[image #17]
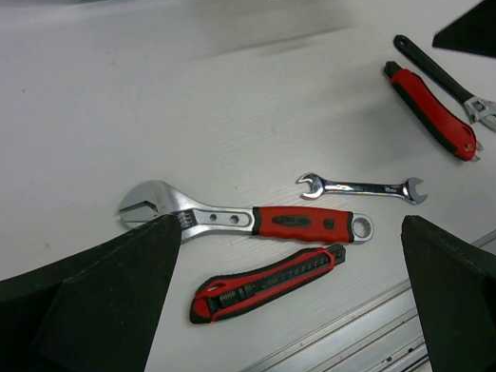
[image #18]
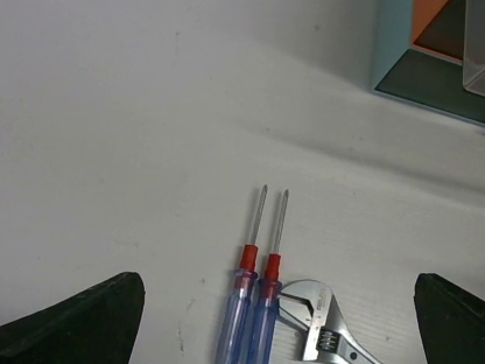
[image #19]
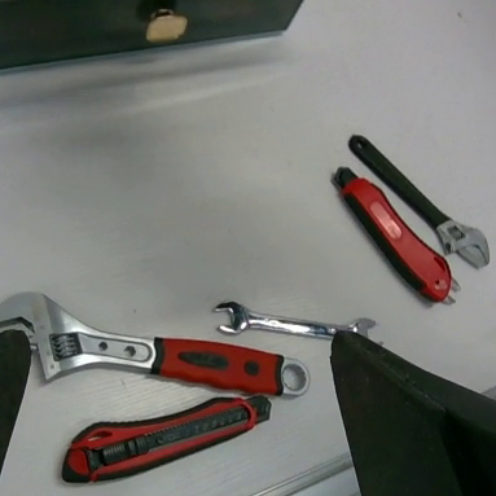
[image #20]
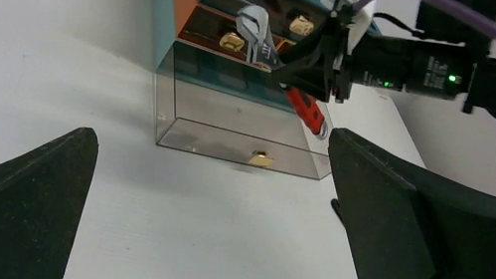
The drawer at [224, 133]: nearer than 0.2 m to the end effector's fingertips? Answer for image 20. no
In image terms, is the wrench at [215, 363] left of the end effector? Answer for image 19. no
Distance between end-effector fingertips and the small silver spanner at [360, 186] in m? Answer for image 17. Close to 0.276 m.
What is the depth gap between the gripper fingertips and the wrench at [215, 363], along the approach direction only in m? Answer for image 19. Looks like 0.119 m.
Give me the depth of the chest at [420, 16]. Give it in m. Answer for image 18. About 0.384 m from the camera.
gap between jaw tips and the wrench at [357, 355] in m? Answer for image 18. The wrench at [357, 355] is 0.264 m away.
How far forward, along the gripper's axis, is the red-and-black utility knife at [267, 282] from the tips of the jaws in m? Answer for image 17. 0.064 m or so.
